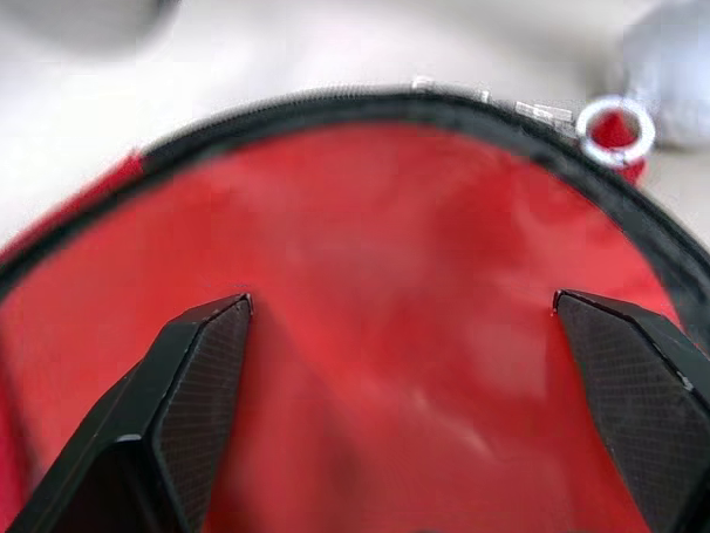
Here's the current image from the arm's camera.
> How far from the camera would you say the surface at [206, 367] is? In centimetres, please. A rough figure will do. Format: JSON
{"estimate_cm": 7}
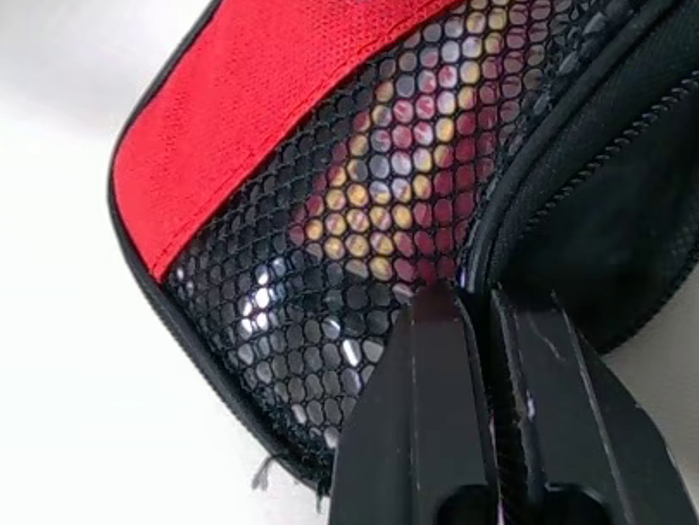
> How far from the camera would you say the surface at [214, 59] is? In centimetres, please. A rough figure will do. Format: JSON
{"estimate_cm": 14}
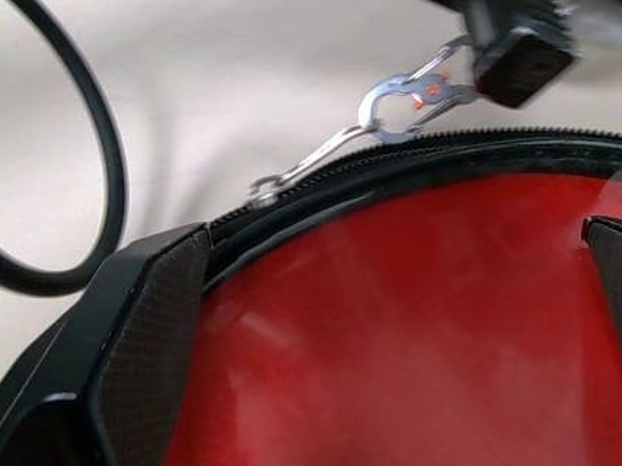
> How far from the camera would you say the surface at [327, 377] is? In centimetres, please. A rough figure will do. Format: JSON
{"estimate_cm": 10}
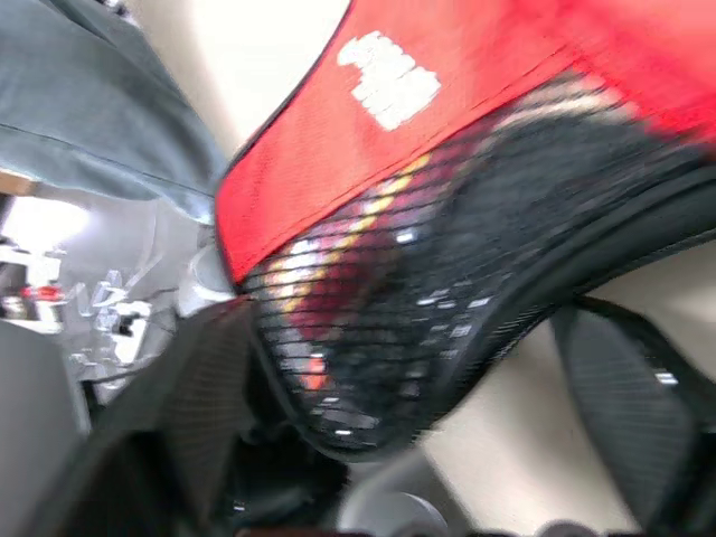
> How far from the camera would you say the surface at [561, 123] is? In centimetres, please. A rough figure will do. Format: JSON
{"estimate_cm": 10}
